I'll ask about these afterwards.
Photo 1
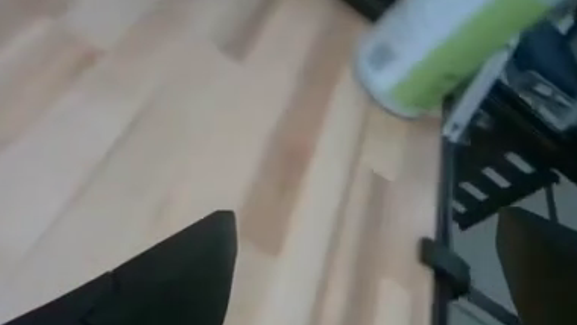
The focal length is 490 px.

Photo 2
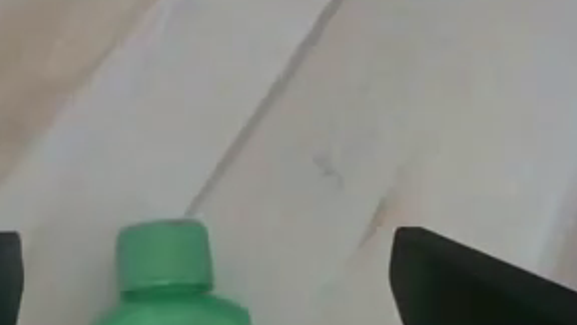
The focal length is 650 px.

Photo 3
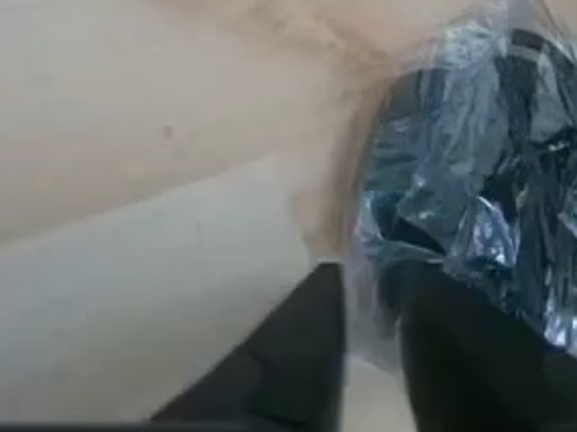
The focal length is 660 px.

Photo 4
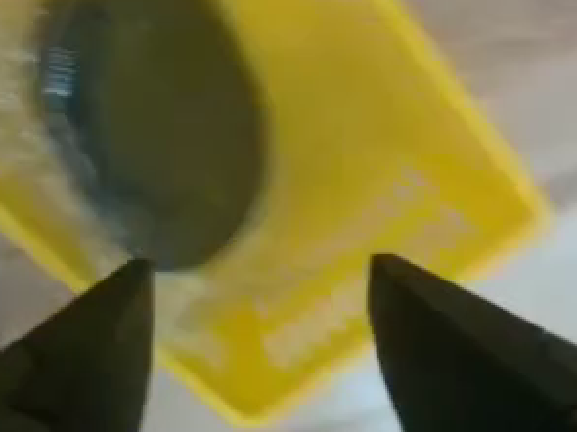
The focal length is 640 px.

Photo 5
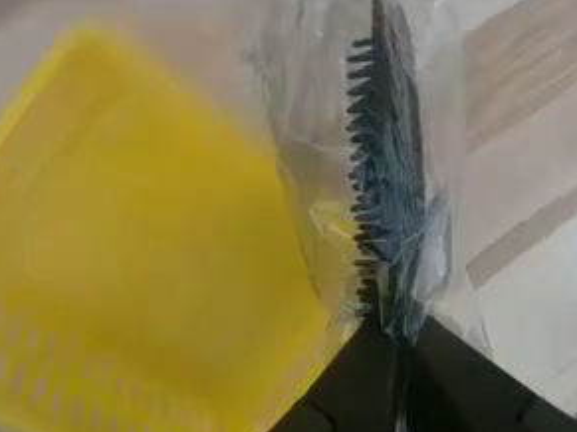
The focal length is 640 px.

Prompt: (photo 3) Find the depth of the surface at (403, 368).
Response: It's about 10.2 cm away.

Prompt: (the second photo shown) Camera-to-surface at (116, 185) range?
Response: 17.5 cm.

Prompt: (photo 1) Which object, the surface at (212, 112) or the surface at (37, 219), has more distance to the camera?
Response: The surface at (212, 112) is farther.

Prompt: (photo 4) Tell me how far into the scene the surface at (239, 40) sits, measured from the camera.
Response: Its depth is about 19.7 cm.

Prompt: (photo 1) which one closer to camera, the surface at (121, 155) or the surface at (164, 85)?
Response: The surface at (121, 155) sits closer.

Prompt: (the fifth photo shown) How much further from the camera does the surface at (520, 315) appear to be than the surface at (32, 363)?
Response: 5.6 cm behind.

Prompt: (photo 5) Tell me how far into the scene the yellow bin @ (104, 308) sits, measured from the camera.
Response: I'd estimate 24.7 cm.

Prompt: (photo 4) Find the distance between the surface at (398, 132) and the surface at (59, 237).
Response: It's about 12.1 cm.

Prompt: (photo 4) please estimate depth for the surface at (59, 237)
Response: I'd estimate 21.0 cm.

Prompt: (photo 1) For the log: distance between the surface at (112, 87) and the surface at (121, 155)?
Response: 5.7 cm

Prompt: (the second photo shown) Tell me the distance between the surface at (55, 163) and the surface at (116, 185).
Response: Roughly 1.8 cm.

